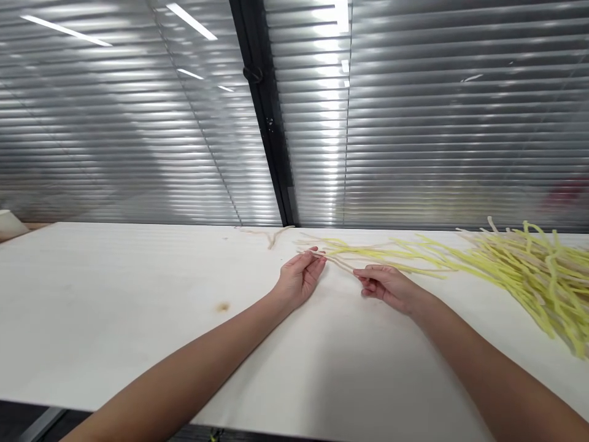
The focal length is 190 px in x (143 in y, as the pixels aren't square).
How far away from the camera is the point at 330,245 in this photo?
1.555 feet

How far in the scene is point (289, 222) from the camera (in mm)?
586

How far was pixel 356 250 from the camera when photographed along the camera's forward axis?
1.451 feet

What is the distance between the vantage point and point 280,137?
1.439 ft

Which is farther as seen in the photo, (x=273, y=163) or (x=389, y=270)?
(x=273, y=163)

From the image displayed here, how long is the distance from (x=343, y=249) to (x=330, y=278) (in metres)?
0.100

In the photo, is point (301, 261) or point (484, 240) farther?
point (484, 240)

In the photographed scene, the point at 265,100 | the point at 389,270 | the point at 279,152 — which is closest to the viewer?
the point at 389,270

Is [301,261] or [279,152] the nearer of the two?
[301,261]

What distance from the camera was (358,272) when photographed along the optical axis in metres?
0.316

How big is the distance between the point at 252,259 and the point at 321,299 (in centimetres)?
20.4

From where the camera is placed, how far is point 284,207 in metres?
0.551

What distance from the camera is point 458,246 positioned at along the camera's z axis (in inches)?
15.97

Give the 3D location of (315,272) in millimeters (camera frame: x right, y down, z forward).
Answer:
(38, 125, 353)

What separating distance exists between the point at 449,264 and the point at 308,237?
330 millimetres

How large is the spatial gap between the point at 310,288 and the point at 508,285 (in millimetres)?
362

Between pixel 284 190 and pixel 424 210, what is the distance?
475 millimetres

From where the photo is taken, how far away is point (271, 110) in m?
0.392

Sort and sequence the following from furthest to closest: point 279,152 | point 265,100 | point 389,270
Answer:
point 279,152, point 265,100, point 389,270

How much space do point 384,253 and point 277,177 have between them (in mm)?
352

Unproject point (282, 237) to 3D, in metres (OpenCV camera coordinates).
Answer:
(-0.031, 0.058, 0.523)

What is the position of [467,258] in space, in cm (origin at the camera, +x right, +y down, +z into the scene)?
(37.2, 11.0, 37.0)

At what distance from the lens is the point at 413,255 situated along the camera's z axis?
407mm
